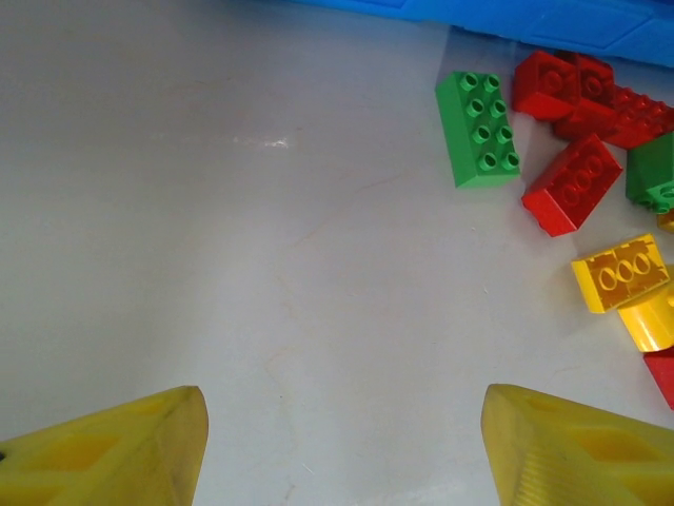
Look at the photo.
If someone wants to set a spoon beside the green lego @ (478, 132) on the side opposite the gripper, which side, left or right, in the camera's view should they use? Right.
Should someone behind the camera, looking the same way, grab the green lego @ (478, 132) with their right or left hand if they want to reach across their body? Left.
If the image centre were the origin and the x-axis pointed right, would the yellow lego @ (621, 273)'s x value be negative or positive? Positive.
